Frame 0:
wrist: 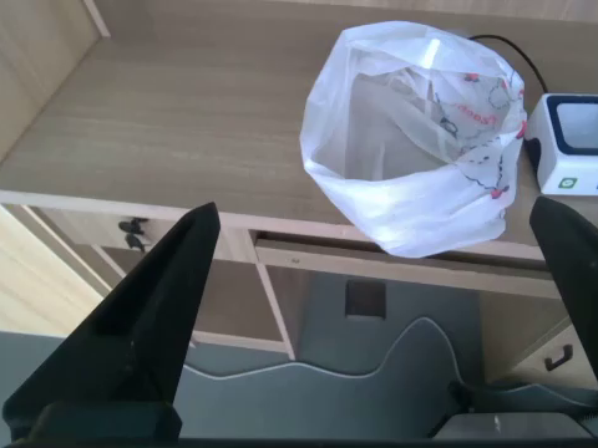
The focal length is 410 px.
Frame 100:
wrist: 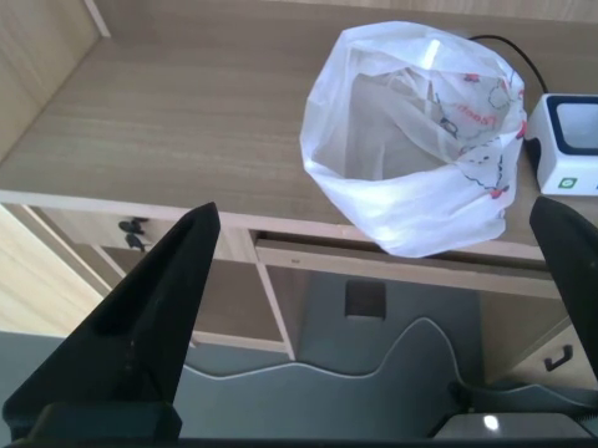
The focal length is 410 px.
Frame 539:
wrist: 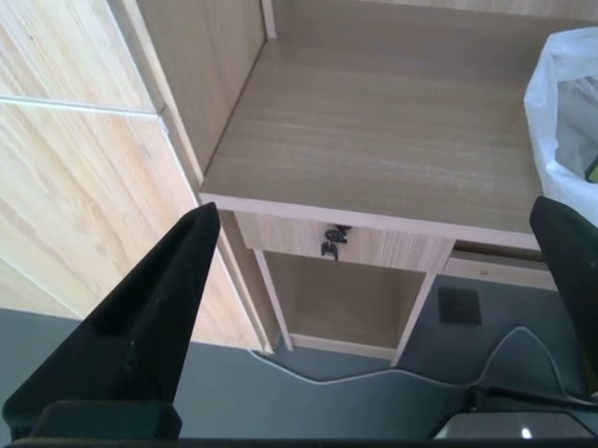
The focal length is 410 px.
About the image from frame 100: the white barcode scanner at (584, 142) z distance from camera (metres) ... 0.442
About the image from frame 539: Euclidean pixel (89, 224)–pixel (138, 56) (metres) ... 0.346
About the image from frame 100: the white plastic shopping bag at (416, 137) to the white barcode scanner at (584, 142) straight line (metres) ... 0.194
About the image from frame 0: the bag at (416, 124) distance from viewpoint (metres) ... 0.535
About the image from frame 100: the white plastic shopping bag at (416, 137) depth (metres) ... 0.529
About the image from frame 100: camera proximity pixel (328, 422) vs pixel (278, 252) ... pixel (278, 252)
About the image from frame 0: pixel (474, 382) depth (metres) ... 0.999
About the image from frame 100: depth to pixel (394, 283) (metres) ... 1.186
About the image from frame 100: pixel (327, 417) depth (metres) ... 0.996
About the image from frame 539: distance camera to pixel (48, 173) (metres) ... 0.542
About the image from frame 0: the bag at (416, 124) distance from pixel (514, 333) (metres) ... 0.570
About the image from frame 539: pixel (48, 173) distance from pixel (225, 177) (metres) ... 0.226
